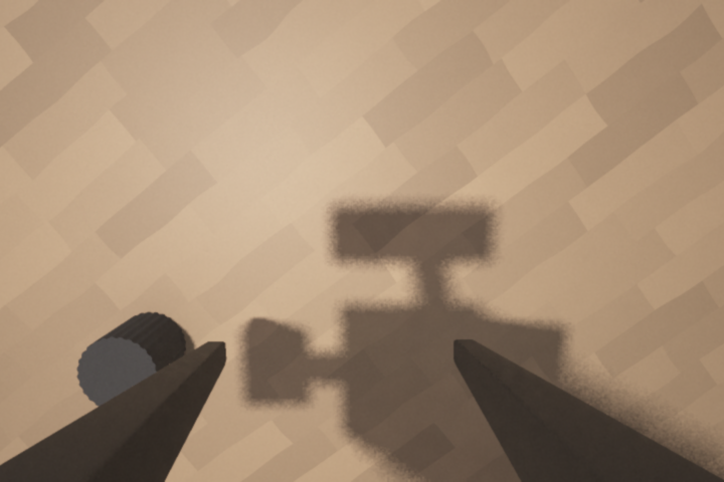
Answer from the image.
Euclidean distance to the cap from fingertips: 3 inches
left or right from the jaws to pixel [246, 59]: left
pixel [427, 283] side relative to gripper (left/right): right
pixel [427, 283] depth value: 6 inches
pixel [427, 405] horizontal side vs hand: right
